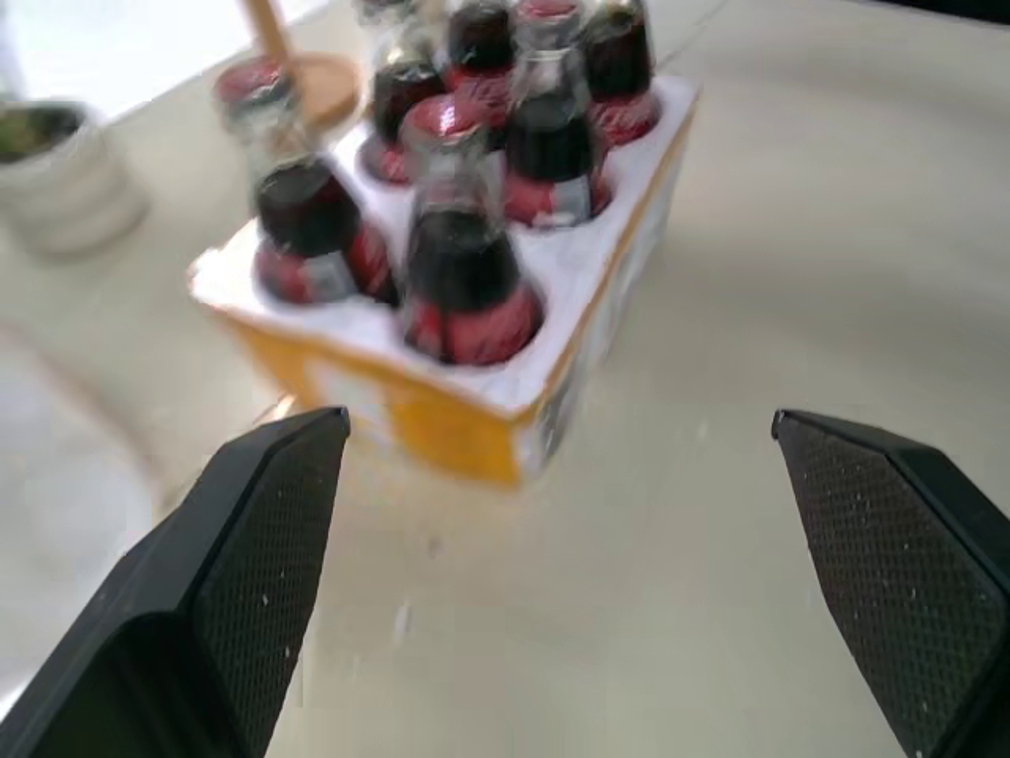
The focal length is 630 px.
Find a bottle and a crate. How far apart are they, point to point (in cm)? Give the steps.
Bottle: at (321, 253), depth ≈ 26.8 cm
Crate: at (490, 425), depth ≈ 26.0 cm
Offset in the image plane ≈ 10.3 cm
Depth offset = 26.8 - 26.0 = 0.8 cm
Distance = √(offset in the image plane² + depth offset²) = √(10.3² + 0.8²) = 10.3 cm
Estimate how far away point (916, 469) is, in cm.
7.2
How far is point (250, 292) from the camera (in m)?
0.278
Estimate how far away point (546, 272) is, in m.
0.273
